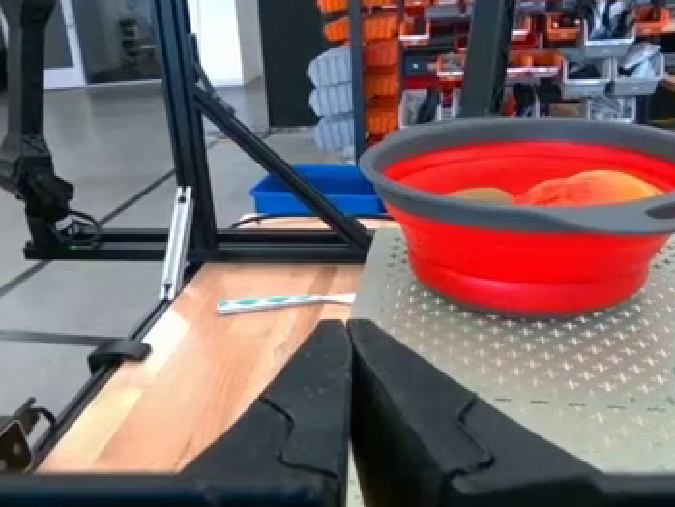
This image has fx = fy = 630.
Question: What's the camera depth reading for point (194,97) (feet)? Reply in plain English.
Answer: Looks like 2.4 ft.

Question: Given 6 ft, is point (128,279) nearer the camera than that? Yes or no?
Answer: no

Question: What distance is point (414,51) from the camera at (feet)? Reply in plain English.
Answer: Approximately 8.2 ft.

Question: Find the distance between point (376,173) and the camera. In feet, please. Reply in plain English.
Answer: The camera is 1.2 ft from point (376,173).

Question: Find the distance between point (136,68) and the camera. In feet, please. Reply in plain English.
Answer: It's roughly 17.9 ft from the lens.

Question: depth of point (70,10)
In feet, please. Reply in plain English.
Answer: Depth: 17.2 ft.

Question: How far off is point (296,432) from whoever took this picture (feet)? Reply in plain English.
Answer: 0.2 ft.

